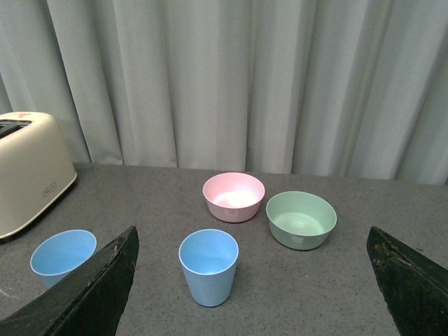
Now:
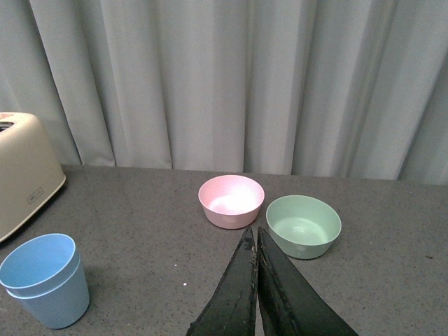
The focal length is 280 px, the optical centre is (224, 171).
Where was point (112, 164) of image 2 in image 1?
[120, 163]
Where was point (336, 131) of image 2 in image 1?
[333, 132]
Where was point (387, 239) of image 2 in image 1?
hidden
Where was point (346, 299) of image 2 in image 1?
[340, 286]
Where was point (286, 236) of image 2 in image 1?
[285, 228]
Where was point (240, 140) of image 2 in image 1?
[242, 140]
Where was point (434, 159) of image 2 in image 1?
[428, 160]
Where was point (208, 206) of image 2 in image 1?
[212, 200]
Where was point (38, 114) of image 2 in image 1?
[53, 114]
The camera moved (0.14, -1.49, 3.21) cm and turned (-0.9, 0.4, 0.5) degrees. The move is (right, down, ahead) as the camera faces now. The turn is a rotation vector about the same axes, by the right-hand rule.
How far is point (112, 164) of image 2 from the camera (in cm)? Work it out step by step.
Same point in image 1: (120, 163)
Lens distortion: small
Corrected for the turn = (120, 163) rotated by (0.9, -0.4, -0.5) degrees = (118, 159)
Shift in x = 118 - 112 = 6 px, too small to triangulate
Estimated depth ≈ 70.0 cm
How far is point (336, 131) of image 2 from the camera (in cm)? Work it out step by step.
Same point in image 1: (333, 132)
Lens distortion: small
Corrected for the turn = (333, 132) rotated by (0.9, -0.4, -0.5) degrees = (331, 127)
Shift in x = 331 - 336 = -5 px, too small to triangulate
Estimated depth ≈ 60.0 cm
